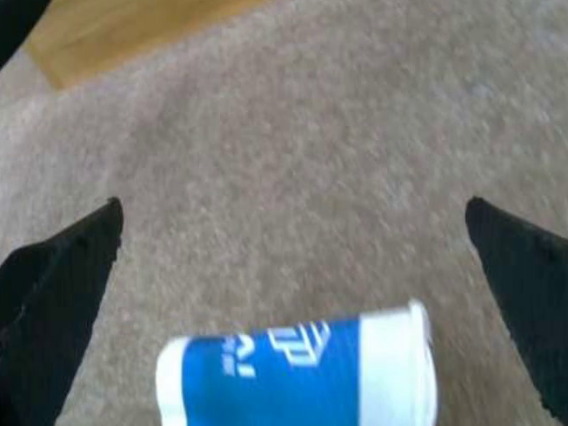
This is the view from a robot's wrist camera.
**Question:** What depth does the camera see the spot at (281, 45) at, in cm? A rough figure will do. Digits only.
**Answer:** 39

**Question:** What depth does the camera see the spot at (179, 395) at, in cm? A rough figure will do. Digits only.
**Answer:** 19

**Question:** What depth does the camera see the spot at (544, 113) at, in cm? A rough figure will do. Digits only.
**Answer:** 26

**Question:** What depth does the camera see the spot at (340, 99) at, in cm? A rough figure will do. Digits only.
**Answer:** 33

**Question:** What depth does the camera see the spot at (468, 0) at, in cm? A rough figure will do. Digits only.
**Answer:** 33

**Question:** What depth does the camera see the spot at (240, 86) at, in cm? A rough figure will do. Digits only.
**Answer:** 39

